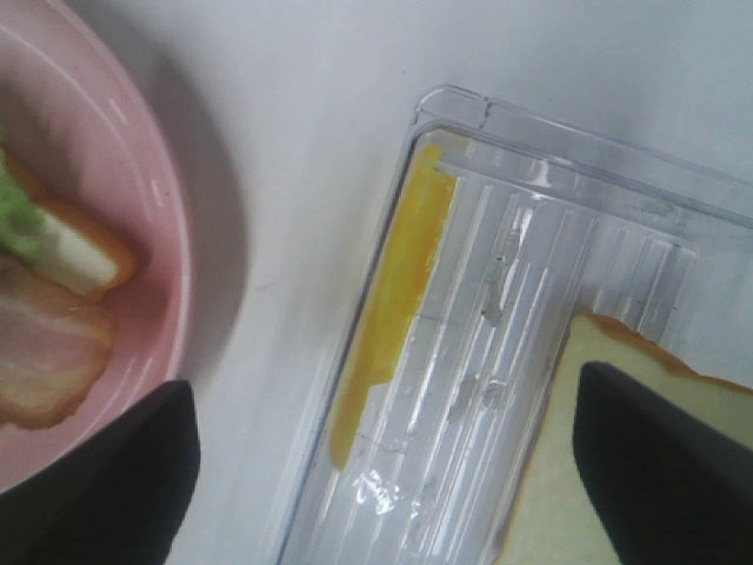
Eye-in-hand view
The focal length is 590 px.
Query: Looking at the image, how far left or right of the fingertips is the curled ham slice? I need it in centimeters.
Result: 9.5 centimeters to the left, more or less.
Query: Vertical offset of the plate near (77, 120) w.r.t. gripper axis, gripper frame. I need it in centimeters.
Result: Estimate: 4.5 centimeters up.
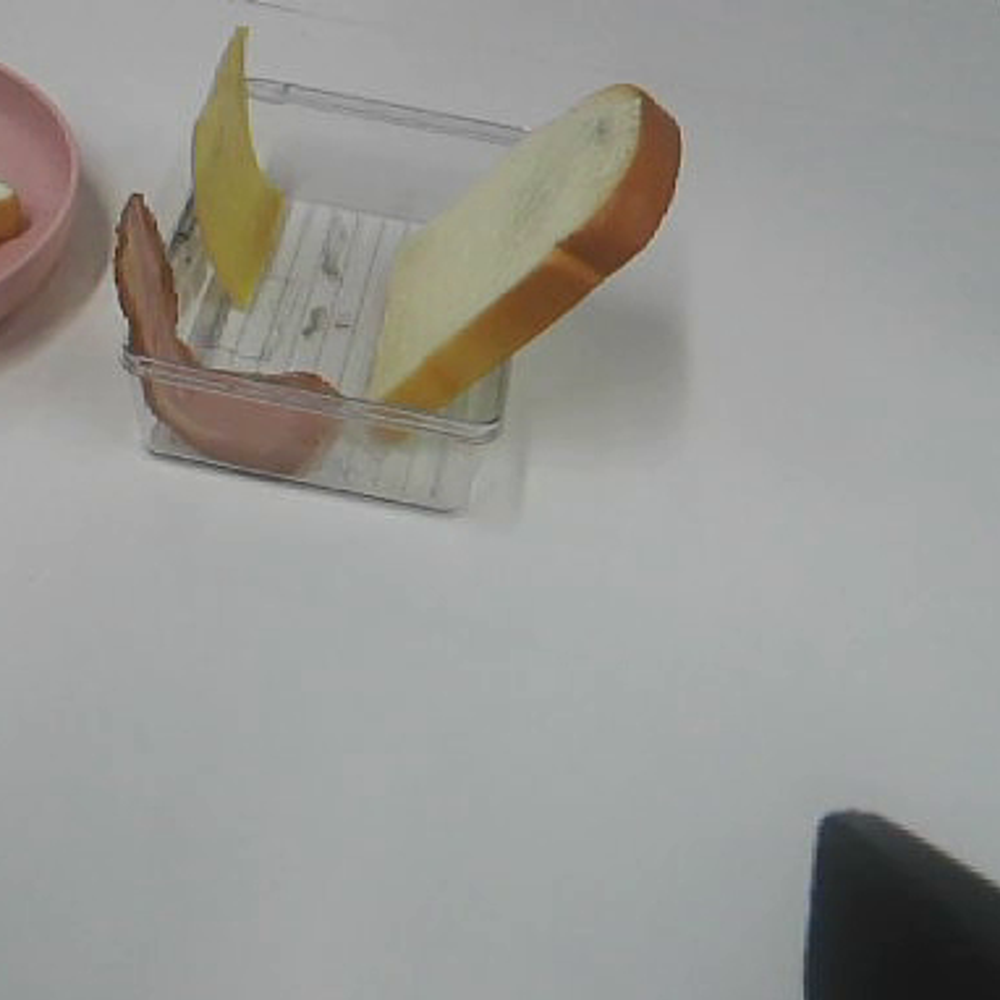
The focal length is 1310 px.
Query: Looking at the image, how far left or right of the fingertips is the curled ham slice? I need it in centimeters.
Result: 2.5 centimeters to the left, more or less.
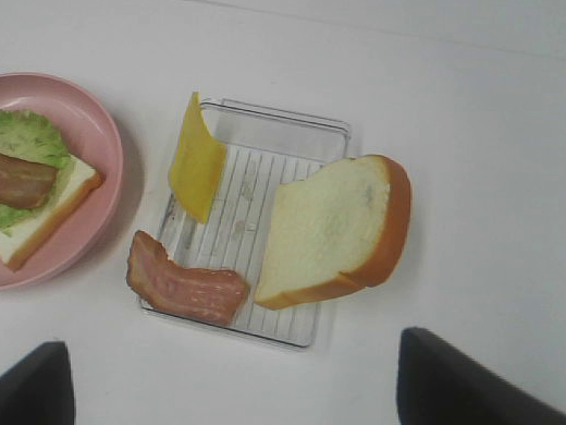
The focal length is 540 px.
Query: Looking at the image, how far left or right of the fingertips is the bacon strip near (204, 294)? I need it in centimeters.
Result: 1.3 centimeters to the left, more or less.
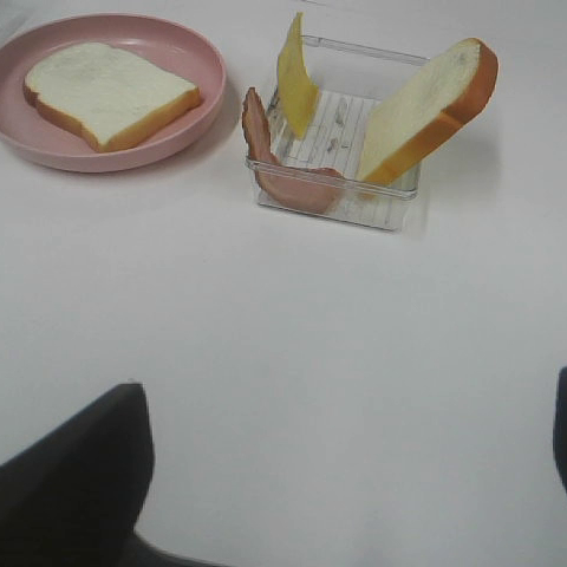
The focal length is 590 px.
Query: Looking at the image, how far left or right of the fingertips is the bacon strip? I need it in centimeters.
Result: 1.6 centimeters to the left, more or less.
